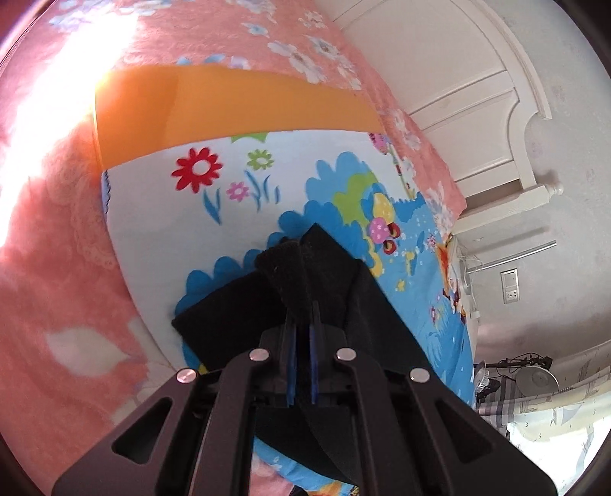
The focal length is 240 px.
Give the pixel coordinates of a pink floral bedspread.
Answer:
(57, 305)

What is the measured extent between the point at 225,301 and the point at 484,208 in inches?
37.71

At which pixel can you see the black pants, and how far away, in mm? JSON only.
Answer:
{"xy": [244, 317], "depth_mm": 152}

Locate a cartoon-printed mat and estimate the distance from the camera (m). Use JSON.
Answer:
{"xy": [160, 214], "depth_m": 0.145}

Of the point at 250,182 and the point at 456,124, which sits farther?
the point at 456,124

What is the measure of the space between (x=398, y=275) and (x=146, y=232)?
0.333 m

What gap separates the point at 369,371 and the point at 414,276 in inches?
14.28

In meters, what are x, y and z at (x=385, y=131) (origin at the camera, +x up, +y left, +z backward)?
(0.322, -0.217, -0.547)

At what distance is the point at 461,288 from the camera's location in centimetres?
75.0

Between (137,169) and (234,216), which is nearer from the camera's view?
(137,169)

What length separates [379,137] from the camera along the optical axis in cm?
45.9

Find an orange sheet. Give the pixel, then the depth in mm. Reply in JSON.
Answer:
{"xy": [229, 103], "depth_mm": 205}

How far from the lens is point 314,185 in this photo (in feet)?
0.855

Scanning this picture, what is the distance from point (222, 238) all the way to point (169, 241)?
0.042m

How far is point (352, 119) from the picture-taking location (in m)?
0.392

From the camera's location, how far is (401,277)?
351mm

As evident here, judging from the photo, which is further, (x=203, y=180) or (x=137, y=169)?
(x=203, y=180)

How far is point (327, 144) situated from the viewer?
0.983 ft

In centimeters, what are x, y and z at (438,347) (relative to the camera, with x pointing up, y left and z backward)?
(-18.8, -26.2, -38.2)

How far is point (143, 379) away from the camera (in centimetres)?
11.2

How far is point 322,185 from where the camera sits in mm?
272

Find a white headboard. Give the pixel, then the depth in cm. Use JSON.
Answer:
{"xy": [477, 95], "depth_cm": 55.1}
